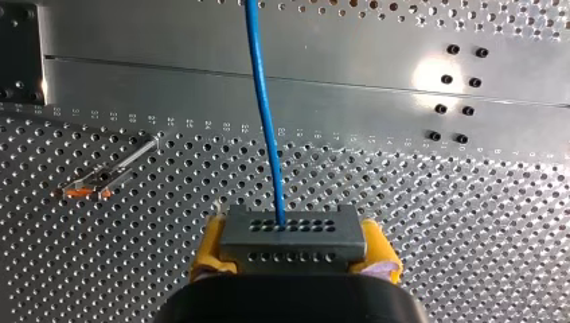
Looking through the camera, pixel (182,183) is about 45.8 cm away.
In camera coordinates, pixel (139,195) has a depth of 46.2 cm.
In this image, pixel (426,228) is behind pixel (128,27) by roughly 7.1 cm.
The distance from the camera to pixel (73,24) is 40.6 cm.
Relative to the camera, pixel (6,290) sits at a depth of 49.6 cm.
